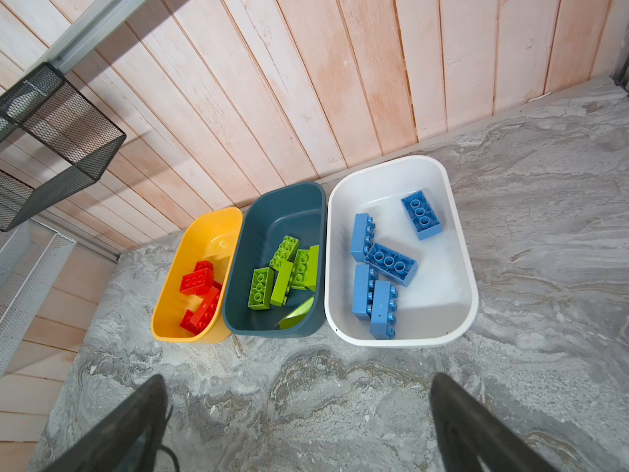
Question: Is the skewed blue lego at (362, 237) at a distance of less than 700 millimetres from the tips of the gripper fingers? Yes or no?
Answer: Yes.

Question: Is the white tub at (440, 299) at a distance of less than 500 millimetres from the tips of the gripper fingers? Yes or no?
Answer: Yes.

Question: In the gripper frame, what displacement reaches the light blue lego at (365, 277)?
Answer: Right by 86 millimetres, down by 123 millimetres and forward by 244 millimetres.

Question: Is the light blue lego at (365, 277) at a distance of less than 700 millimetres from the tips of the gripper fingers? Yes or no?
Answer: Yes.

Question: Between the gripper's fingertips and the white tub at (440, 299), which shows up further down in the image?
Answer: The gripper's fingertips.

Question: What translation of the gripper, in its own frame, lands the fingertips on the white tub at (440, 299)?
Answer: Right by 177 millimetres, down by 132 millimetres and forward by 213 millimetres.

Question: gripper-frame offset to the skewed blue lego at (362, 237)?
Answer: Right by 90 millimetres, down by 92 millimetres and forward by 298 millimetres.

